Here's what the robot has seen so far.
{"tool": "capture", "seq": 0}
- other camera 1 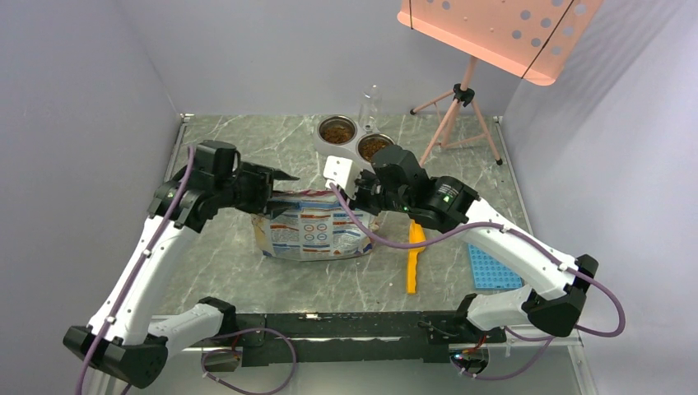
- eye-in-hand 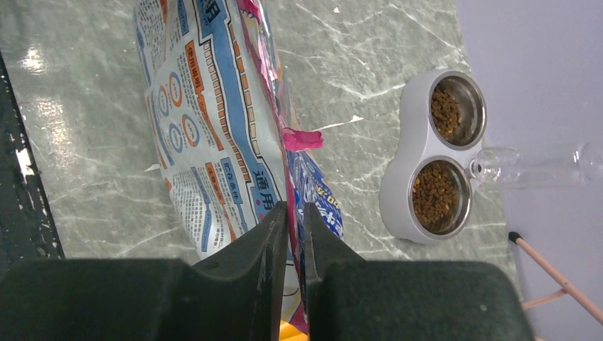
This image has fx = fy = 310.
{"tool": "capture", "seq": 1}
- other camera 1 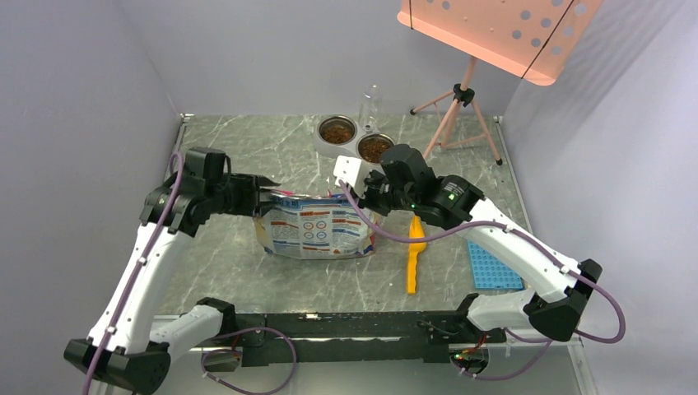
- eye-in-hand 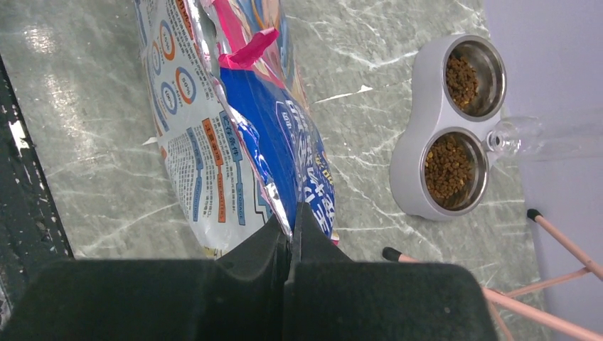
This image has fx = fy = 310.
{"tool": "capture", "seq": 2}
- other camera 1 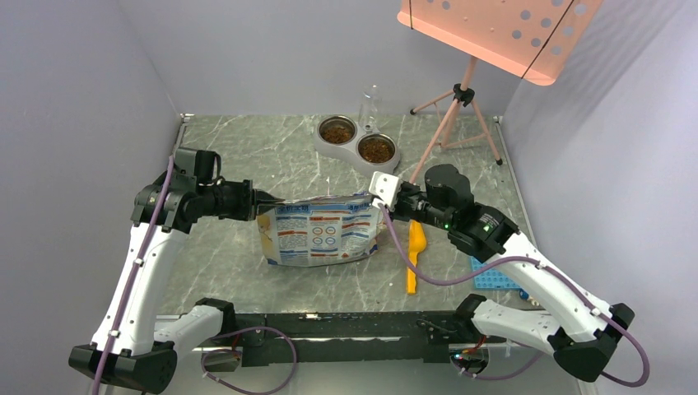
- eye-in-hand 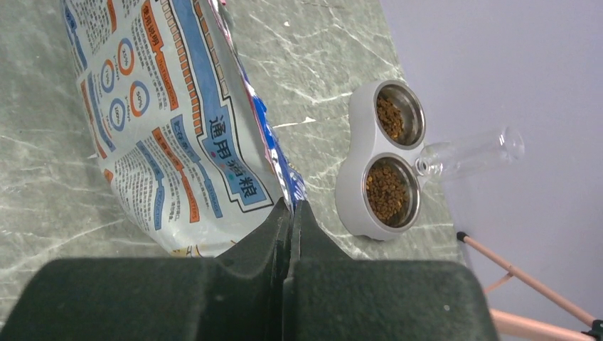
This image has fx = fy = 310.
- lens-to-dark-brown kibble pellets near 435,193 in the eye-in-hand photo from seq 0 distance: 19.9 in
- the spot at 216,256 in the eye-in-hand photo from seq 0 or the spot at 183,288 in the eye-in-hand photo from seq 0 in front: the spot at 183,288 in the eye-in-hand photo from seq 0
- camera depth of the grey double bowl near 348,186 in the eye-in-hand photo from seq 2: 19.7 in
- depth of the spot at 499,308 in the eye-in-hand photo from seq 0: 1.2 in
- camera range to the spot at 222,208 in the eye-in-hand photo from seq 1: 8.1 in
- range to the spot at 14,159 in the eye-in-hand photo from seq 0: 13.0 in
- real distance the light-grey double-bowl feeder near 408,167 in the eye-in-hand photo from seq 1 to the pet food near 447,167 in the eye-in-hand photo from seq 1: 2.8 in
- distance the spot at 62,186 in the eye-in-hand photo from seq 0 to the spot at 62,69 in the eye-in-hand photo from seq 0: 5.3 in
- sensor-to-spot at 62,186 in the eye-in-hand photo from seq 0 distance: 13.6 in
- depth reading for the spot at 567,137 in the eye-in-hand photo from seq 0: 19.6 in
